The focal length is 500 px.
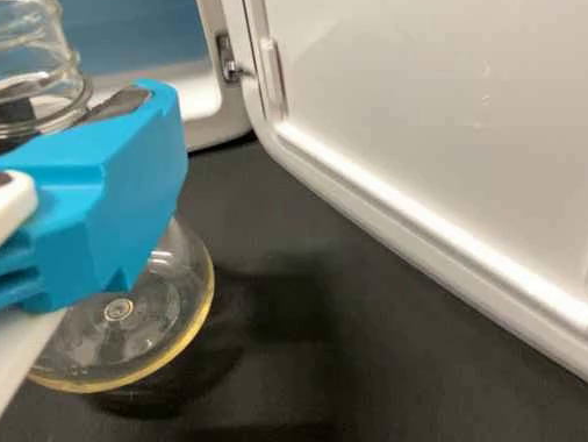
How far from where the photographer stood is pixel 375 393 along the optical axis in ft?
0.662

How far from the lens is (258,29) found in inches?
10.15

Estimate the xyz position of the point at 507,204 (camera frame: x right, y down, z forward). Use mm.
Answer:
(76, -6, 177)

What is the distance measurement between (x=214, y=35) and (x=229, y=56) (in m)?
0.014

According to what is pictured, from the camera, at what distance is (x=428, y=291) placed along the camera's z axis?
23.4 cm

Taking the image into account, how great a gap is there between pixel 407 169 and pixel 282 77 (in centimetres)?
9.5

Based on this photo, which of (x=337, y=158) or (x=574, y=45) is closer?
(x=574, y=45)

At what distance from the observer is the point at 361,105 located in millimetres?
223

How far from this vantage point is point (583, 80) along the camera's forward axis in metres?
0.132

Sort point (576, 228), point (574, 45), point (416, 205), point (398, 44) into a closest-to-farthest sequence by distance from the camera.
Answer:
point (574, 45), point (576, 228), point (398, 44), point (416, 205)

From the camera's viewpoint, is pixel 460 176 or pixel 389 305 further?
pixel 389 305

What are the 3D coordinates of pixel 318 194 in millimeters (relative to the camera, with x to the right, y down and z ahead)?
(15, -15, 295)

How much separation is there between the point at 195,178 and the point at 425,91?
0.181m

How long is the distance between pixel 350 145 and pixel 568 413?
143 mm

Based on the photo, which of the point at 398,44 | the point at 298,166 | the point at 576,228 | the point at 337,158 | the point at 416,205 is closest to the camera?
the point at 576,228

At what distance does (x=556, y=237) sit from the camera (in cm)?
16.6

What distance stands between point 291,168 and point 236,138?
0.067m

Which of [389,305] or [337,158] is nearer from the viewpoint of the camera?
[389,305]

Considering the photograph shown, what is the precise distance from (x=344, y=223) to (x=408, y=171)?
67mm

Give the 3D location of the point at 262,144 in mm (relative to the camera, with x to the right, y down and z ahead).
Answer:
(-21, -49, 326)

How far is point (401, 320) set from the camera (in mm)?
225

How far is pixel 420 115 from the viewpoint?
19.3 cm

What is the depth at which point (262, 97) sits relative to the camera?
0.293 metres
